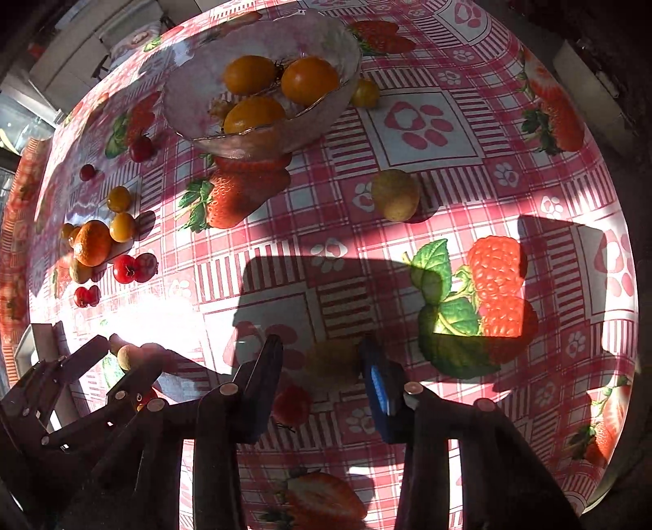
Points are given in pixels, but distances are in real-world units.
Say how far the spot at pixel <131, 214> is from the spot at pixel <355, 196>.
=> approx. 7.0 in
Find which of the spot at pixel <131, 214> and the spot at pixel <355, 196> lies farther from the camera.
=> the spot at pixel <131, 214>
From this vantage point, how far off is the spot at pixel <512, 187>?
=> approx. 4.7 in
Camera distance of the spot at pixel <261, 265>?
=> approx. 5.5 in
Which of the spot at pixel <413, 112> and the spot at pixel <223, 420> is at the greater distance from the camera?
=> the spot at pixel <413, 112>
From this vantage point, how far off is the spot at pixel <417, 317>?
=> approx. 4.9 in
